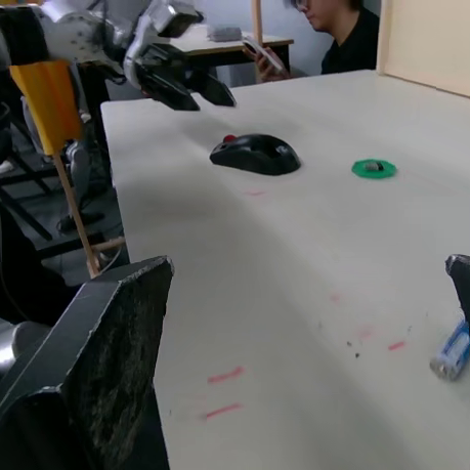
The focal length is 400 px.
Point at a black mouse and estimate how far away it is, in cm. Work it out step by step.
Position in the image: (262, 154)
Edges: (214, 148), (298, 159)
Size in the image = sqrt((298 - 214)^2 + (159 - 148)^2) = 85 px
Physical size ≈ 9.8 cm
Depth = focal length * physical size / size in the image = 400 * 9.8 / 85 = 46.1 cm
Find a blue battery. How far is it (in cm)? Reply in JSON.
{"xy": [449, 364], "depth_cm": 20.5}
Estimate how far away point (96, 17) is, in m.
0.42
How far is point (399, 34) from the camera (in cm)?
80.8
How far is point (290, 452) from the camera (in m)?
0.18
